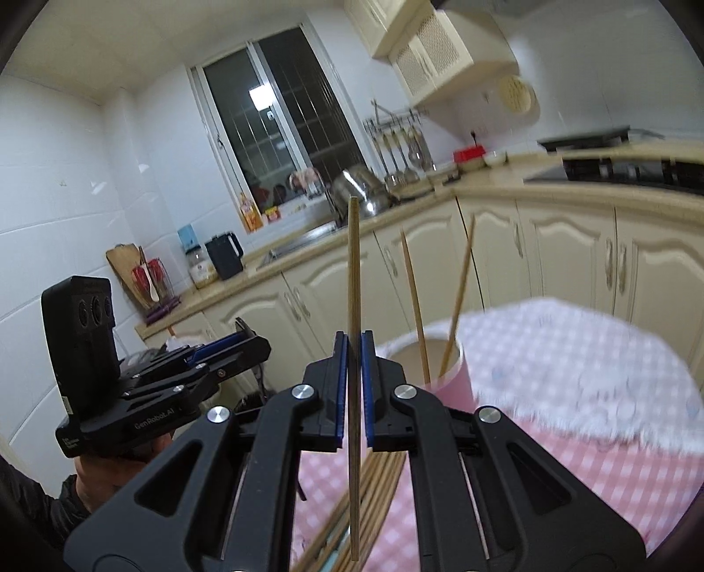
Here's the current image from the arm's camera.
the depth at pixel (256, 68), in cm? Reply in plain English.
Pixel (256, 68) lies at roughly 140.7 cm from the camera.

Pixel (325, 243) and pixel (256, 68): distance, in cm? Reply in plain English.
The distance from pixel (325, 243) to pixel (256, 68) is 143.0 cm.

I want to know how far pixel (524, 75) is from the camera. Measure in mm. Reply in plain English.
In this image, the depth of pixel (524, 75) is roughly 879 mm.

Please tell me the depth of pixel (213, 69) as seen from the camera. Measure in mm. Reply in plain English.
Looking through the camera, pixel (213, 69) is about 1341 mm away.

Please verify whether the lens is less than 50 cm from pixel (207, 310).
no

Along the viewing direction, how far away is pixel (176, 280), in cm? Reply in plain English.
Pixel (176, 280) appears at a camera distance of 138.1 cm.

